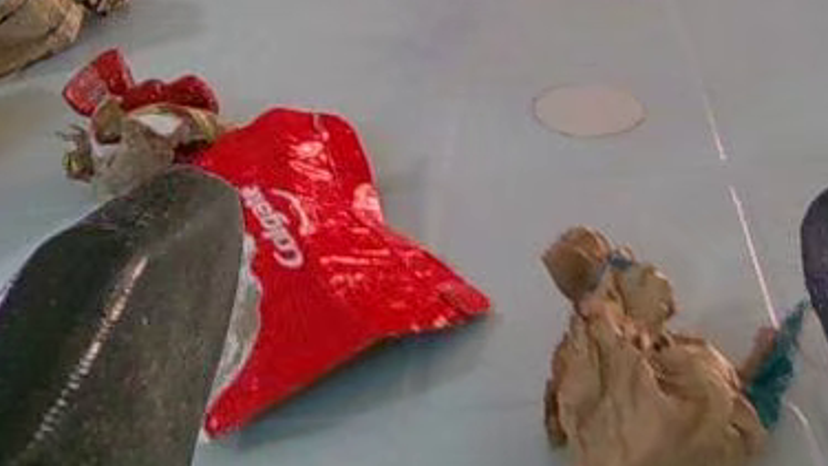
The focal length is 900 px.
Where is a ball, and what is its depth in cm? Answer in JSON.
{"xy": [648, 385], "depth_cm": 20.9}
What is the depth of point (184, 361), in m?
0.08
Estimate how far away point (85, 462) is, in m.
0.06
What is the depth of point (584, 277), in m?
0.23
